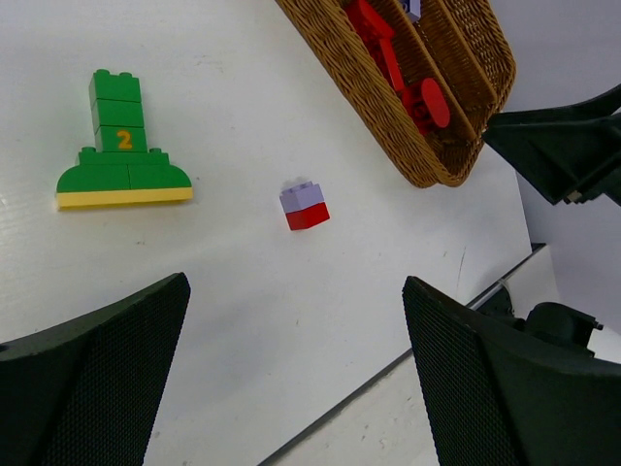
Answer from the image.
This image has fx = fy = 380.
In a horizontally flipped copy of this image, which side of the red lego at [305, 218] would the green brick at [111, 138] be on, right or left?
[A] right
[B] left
[A]

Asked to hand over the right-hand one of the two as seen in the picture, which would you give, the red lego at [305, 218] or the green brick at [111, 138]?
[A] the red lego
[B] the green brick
[A]

